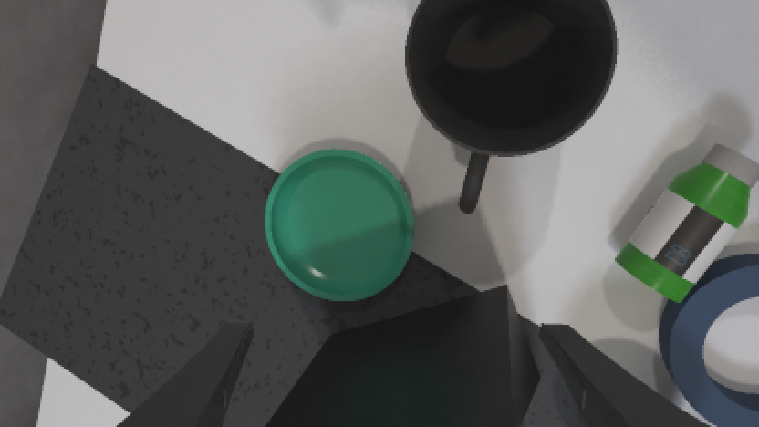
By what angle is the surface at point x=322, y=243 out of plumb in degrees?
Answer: 90
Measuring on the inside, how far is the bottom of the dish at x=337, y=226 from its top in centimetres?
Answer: 1.3
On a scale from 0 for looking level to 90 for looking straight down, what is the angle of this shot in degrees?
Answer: 73
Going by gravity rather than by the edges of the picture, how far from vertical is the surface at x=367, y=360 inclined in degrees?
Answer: 0
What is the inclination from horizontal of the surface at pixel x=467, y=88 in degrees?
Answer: 0
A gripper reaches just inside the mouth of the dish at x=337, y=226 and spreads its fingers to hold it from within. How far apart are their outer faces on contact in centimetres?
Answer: 10.3
